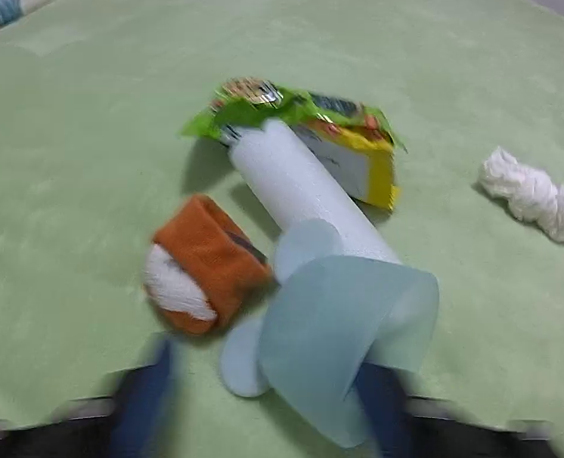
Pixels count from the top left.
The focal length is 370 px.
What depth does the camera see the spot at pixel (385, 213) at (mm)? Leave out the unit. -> 199
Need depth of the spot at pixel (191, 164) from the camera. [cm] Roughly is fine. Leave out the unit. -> 22
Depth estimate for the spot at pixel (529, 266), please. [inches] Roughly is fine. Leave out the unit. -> 7
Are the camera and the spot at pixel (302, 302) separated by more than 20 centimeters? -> No.
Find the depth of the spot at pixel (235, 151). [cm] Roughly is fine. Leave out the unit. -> 19
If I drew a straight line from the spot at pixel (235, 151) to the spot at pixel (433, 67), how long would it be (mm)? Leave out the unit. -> 272
